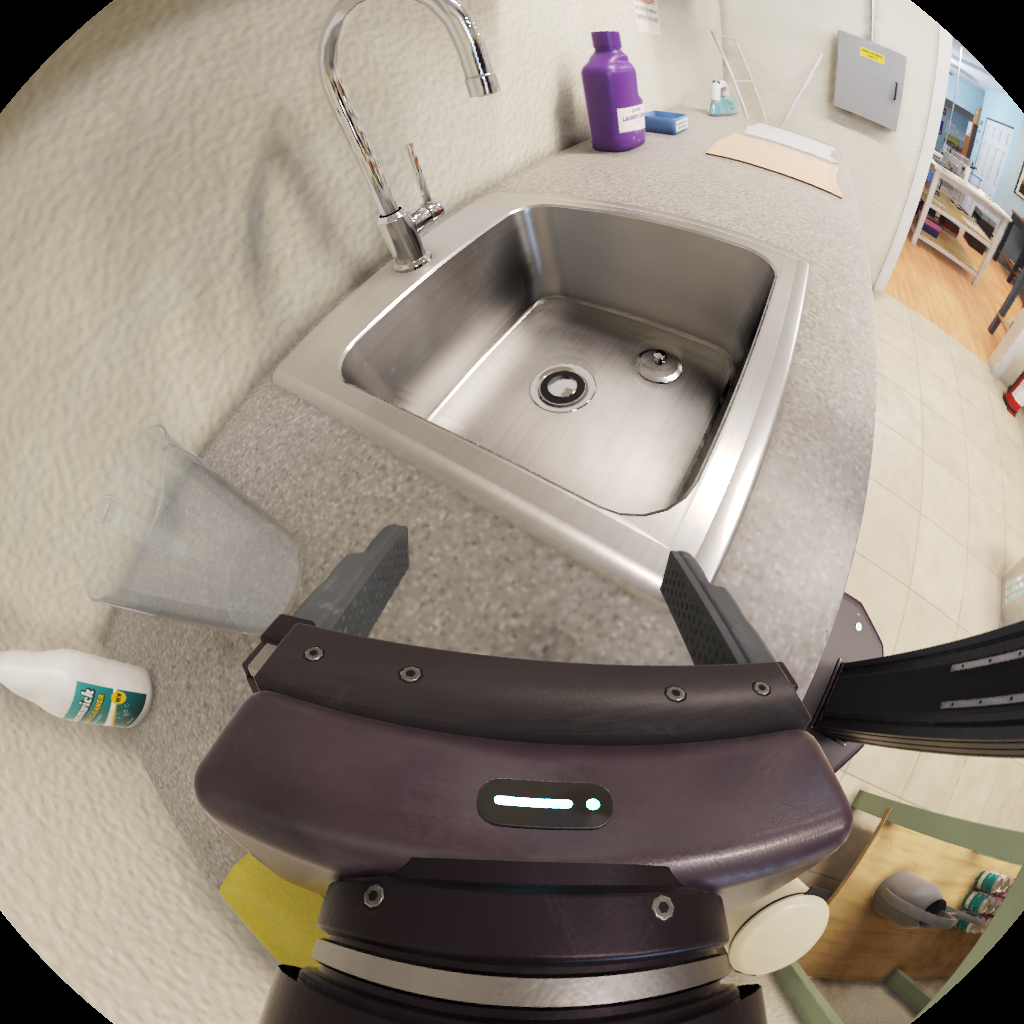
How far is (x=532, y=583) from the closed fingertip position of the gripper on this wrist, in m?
0.08

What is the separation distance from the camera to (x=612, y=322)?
1.790 feet

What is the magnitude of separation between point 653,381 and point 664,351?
61 mm

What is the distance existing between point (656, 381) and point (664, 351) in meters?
0.06

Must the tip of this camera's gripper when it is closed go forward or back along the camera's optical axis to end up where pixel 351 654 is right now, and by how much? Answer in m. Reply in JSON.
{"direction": "back", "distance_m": 0.093}

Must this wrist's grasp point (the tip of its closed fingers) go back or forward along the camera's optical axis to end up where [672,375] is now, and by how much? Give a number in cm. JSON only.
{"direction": "forward", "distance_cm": 31.2}

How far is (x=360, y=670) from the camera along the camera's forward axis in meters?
0.07

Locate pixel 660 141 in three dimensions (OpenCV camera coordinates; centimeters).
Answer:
(34.2, -85.3, 56.4)

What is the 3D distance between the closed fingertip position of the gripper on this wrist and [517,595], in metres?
0.08

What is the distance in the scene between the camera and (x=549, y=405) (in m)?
0.50

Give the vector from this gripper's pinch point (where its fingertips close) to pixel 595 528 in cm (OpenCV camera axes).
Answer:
(4.1, -1.0, 7.7)

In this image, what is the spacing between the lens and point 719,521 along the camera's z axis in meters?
0.22

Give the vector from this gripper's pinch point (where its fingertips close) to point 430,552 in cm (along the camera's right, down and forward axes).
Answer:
(-6.6, 0.7, 9.7)

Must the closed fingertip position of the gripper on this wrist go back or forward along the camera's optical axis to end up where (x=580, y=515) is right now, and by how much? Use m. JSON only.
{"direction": "forward", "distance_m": 0.082}

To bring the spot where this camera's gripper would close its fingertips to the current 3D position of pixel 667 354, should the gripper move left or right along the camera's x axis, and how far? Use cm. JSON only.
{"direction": "right", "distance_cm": 20.8}

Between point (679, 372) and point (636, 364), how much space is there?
6.1 centimetres

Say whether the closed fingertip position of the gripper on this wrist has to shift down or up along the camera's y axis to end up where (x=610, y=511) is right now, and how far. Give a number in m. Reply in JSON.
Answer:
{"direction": "up", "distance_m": 0.020}

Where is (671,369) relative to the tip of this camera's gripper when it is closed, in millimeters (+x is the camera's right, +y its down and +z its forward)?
(206, -214, 316)

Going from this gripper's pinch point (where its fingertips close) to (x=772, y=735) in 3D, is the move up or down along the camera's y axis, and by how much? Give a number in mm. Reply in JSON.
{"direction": "down", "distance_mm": 21}

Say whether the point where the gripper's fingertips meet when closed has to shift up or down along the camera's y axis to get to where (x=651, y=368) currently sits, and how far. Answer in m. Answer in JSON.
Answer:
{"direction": "up", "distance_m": 0.215}
